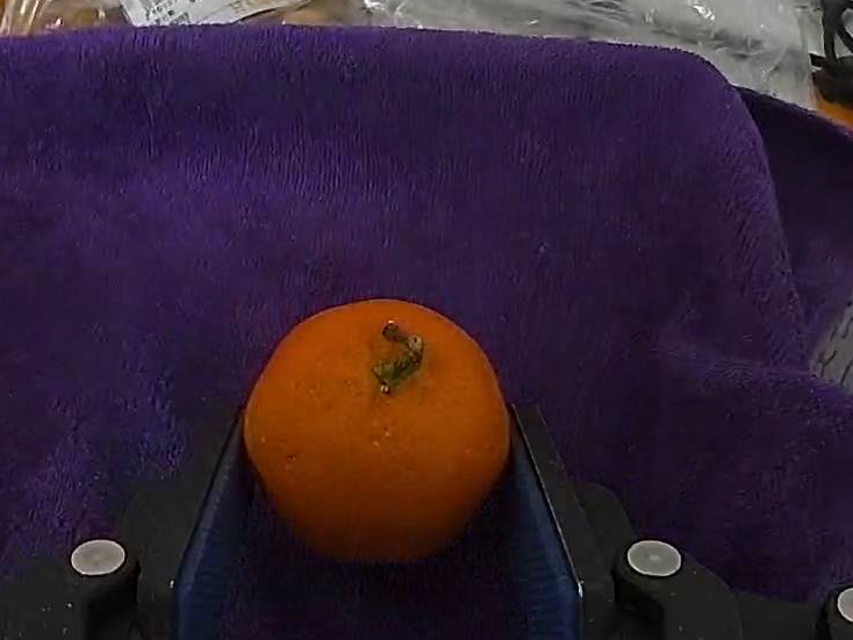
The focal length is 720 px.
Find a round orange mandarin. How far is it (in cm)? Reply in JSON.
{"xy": [377, 444], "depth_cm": 9.6}
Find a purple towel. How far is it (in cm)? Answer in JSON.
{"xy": [188, 194], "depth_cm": 17.2}
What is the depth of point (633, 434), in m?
0.124
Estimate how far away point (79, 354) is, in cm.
14.6
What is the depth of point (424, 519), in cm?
9.7
